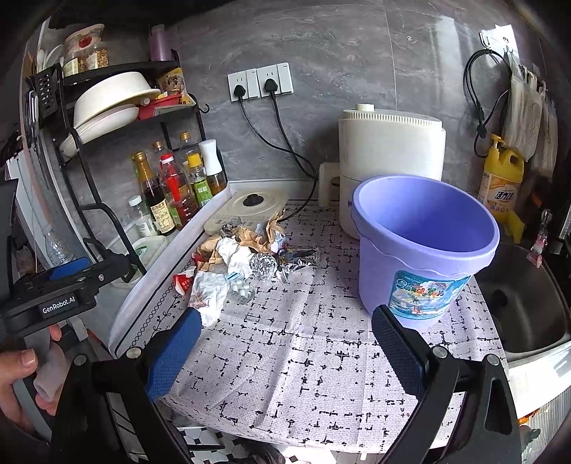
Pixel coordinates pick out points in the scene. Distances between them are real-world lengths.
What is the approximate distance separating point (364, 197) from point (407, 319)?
0.547 feet

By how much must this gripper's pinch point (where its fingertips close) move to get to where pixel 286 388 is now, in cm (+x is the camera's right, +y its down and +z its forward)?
(0.1, 14.1, 10.1)

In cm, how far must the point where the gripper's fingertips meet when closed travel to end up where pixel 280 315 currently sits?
20.6

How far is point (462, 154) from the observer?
41.1 centimetres

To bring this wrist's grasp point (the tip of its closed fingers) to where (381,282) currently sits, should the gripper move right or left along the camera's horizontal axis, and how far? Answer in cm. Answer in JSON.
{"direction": "right", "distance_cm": 11.0}

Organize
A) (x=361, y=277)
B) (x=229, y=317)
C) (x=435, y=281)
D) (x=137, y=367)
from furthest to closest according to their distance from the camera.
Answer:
1. (x=229, y=317)
2. (x=361, y=277)
3. (x=435, y=281)
4. (x=137, y=367)

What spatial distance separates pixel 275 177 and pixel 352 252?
34.6cm

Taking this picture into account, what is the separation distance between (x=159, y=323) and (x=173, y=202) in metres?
0.322

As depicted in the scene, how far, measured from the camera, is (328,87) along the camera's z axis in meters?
0.431

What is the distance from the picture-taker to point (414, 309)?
0.217 meters

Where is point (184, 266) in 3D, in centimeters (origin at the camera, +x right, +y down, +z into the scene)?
(-22.3, 4.9, 44.6)

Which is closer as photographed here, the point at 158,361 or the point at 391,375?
the point at 158,361

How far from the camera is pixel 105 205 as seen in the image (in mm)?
296

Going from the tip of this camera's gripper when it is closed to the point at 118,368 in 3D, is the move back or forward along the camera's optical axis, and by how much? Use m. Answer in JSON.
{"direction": "back", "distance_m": 0.074}

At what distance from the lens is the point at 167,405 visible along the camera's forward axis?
0.679ft

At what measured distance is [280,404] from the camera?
0.698 feet

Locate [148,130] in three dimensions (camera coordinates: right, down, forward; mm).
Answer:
(-439, -366, 532)

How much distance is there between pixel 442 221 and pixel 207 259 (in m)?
0.415

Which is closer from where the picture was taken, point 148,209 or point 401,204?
point 401,204

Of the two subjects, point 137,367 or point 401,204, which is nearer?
point 137,367

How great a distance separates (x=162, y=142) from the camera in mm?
564

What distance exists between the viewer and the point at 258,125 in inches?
21.36

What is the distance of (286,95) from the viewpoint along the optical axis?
1.543 feet

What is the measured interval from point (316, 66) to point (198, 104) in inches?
14.29

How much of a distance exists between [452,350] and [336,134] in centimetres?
53.4

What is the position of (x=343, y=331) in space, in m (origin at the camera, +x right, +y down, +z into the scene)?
(0.083, 0.123, 0.286)

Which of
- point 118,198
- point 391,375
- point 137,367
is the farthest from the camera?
point 118,198
